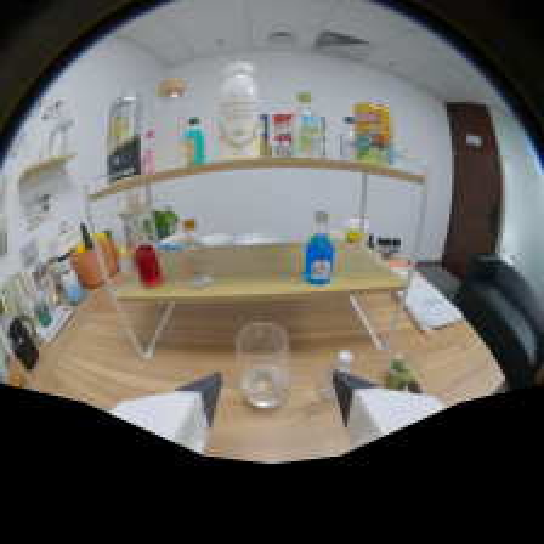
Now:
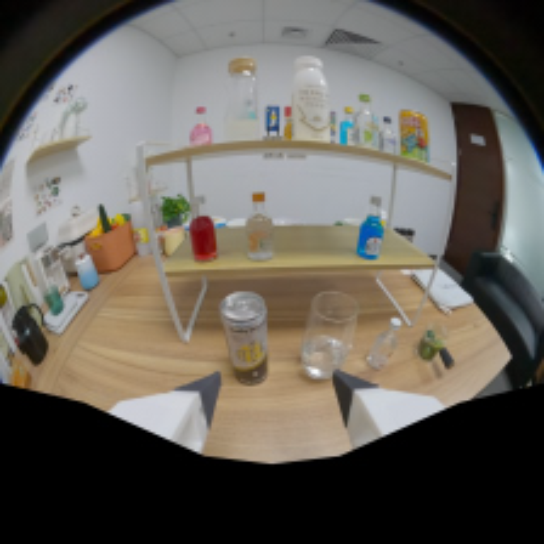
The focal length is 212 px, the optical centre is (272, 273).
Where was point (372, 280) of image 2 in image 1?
[345, 298]
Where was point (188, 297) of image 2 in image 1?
[156, 315]
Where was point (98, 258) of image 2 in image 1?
[82, 274]
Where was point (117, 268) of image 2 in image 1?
[101, 283]
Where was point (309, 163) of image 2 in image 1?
[299, 172]
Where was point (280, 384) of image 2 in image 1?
[223, 409]
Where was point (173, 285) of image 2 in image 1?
[145, 303]
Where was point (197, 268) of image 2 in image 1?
[145, 294]
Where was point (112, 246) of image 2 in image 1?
[95, 262]
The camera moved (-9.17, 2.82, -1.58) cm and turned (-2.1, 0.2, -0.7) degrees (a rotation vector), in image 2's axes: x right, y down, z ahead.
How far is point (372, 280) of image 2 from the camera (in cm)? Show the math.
In image 1: (345, 298)
Lens distortion: too large to triangulate
Depth by eye ~ 55.6 cm
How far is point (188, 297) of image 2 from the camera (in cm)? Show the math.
In image 1: (156, 315)
Lens distortion: too large to triangulate
Depth by eye ~ 49.9 cm
